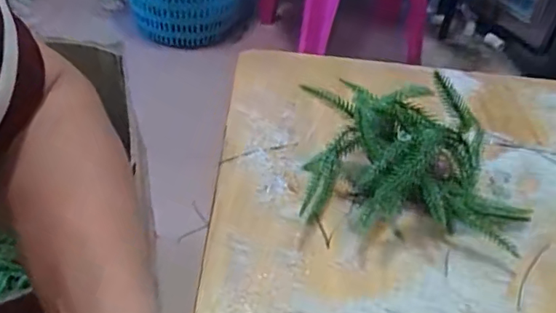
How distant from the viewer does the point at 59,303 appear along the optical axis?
21.2 centimetres

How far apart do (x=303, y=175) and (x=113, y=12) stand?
1939 mm

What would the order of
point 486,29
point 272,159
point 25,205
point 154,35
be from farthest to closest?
point 486,29, point 154,35, point 272,159, point 25,205

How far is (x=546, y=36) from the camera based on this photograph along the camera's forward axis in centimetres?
217.4

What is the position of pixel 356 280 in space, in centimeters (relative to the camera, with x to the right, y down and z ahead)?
(5.0, 8.0, 33.2)

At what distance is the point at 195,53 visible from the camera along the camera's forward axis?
206.2 cm

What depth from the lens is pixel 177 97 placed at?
2.147 metres

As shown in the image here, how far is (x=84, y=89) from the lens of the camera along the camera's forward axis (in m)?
0.308

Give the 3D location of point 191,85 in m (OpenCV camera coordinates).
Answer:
(-0.353, -0.290, 2.118)

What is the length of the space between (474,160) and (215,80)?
67.16 inches

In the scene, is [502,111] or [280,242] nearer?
[280,242]

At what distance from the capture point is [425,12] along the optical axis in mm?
2477

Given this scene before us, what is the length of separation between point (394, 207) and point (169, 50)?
6.141ft

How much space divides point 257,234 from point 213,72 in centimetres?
171.5

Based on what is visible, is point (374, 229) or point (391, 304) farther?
point (374, 229)

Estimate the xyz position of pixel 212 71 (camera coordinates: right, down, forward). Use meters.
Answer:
(-0.259, -0.333, 2.034)

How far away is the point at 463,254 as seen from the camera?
13.97 inches

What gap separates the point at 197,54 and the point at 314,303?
6.042ft

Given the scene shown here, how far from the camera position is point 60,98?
29.2 centimetres

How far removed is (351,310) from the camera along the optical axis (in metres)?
0.315

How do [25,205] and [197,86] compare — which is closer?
[25,205]

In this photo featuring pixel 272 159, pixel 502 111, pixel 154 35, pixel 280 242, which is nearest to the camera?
pixel 280 242

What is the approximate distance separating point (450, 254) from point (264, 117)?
7.45 inches
